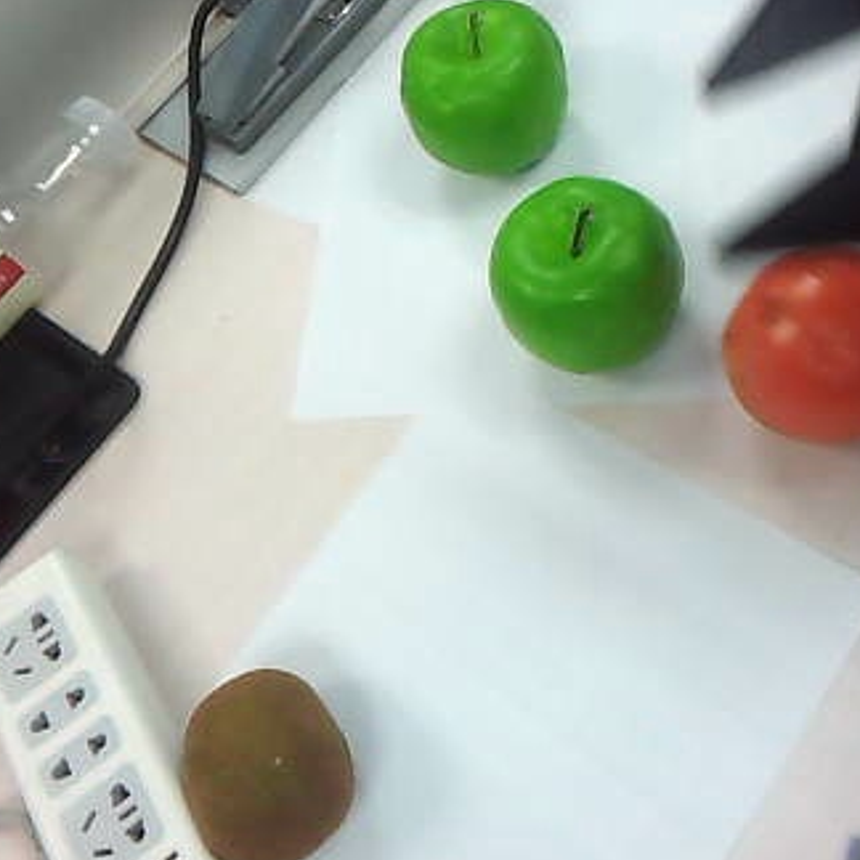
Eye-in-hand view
Question: If someone said the camera shows the kiwi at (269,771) on the gripper's left, would you disagree or agree?
Answer: agree

Question: To slide the kiwi toward the centre of the photo, which side of it should I push, right or left?
Answer: left

